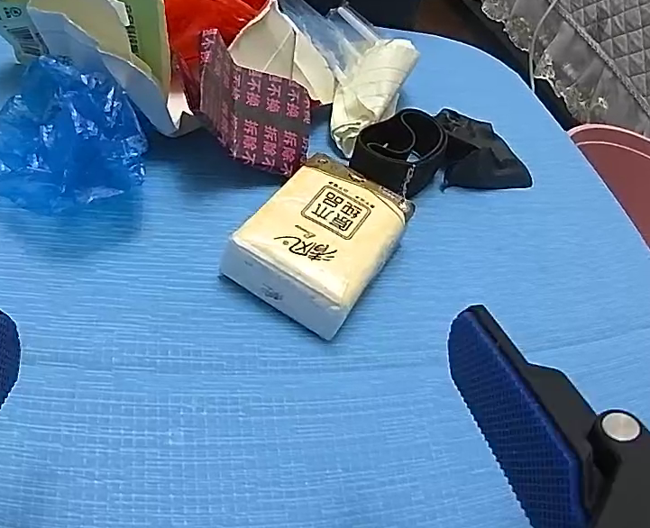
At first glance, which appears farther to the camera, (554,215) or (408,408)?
(554,215)

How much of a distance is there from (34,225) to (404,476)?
180 mm

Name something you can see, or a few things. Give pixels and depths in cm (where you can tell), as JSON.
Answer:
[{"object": "yellow tissue pack", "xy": [319, 241], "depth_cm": 21.4}, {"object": "red bag", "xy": [202, 3], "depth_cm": 26.3}, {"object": "green-and-white torn wrapper", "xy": [85, 12], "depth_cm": 21.6}, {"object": "maroon printed carton", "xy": [260, 111], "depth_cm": 25.9}, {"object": "black scrap", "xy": [486, 156], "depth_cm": 29.5}, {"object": "black band", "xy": [405, 142]}]

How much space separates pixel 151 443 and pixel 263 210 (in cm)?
10.1

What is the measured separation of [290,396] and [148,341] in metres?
0.055

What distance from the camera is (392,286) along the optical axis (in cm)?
24.5

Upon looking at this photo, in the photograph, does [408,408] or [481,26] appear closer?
[408,408]

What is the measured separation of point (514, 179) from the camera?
1.024 feet

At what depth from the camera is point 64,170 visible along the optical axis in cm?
19.1

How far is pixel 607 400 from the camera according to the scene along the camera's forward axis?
0.747 ft

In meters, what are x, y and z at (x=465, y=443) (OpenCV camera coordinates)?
(0.055, 0.070, 0.201)

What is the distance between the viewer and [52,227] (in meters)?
0.217

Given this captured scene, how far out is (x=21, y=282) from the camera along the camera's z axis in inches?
7.67

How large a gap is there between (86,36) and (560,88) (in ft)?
3.104

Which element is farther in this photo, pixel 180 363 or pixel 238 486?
pixel 180 363

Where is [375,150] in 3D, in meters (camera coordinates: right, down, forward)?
(0.025, -0.055, 0.268)

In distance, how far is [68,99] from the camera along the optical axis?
0.190 m

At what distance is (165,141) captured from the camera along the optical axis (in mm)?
270
